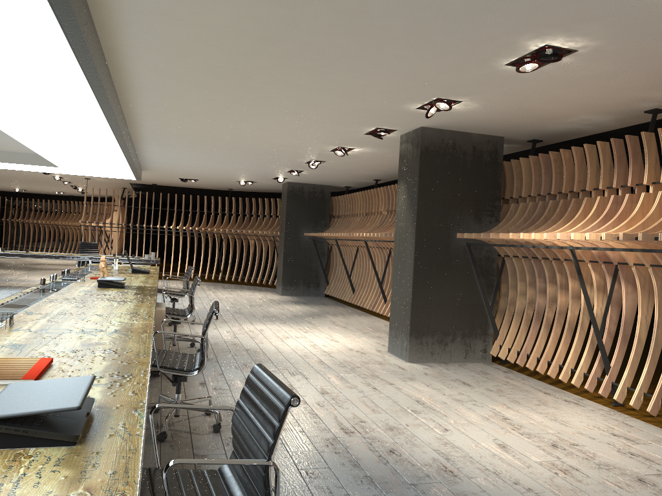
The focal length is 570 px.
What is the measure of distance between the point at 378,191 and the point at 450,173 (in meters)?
4.82

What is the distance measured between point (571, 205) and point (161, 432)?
458 centimetres

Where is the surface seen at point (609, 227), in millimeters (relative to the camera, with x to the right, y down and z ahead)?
(2554, -102, 5260)

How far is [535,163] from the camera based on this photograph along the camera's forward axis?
22.1 feet

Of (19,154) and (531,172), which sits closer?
(531,172)

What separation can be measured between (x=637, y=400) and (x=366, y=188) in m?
11.2

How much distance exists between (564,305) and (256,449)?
5160 millimetres

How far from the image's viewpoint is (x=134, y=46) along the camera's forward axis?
4.45 meters

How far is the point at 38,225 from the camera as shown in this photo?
2516 cm

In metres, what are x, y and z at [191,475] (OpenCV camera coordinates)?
(-0.52, 0.88, 2.12)

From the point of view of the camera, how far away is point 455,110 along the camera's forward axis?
5.89 meters

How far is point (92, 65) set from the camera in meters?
4.19

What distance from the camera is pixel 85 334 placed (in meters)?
3.22

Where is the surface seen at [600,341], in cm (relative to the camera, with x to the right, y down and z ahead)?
(248, 95, 526)

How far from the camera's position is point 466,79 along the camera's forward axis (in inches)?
188

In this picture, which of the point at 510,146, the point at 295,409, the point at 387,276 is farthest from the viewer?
the point at 387,276

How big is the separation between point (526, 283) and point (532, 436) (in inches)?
117

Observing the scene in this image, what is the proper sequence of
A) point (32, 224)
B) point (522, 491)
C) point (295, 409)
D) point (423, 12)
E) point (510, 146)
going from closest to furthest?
1. point (522, 491)
2. point (423, 12)
3. point (295, 409)
4. point (510, 146)
5. point (32, 224)

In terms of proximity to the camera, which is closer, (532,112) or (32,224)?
(532,112)

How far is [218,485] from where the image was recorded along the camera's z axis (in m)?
2.06

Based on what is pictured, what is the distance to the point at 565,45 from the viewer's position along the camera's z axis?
12.8ft

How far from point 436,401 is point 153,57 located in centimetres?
380

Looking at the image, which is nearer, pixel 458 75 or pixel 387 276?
pixel 458 75
